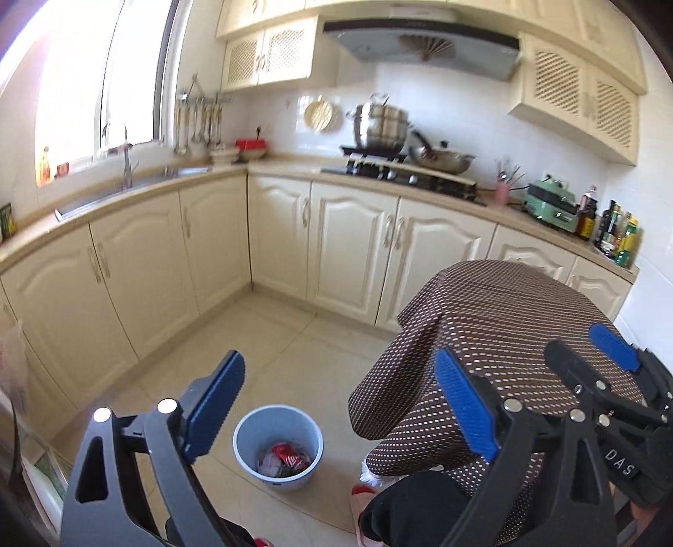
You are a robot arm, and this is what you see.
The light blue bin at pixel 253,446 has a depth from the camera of 66.7 centimetres.
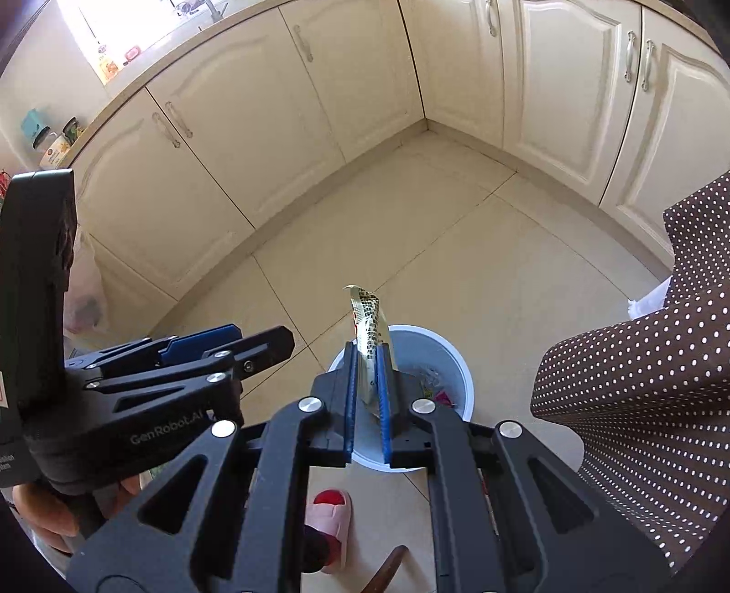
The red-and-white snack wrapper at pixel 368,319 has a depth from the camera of 13.6 centimetres.
